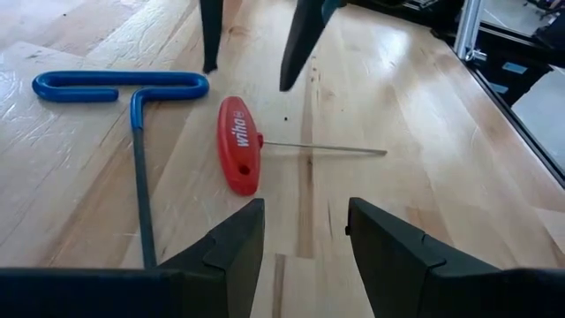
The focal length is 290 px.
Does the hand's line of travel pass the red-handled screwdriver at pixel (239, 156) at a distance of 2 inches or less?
yes
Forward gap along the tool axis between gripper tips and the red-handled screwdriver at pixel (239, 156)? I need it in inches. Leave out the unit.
2.1
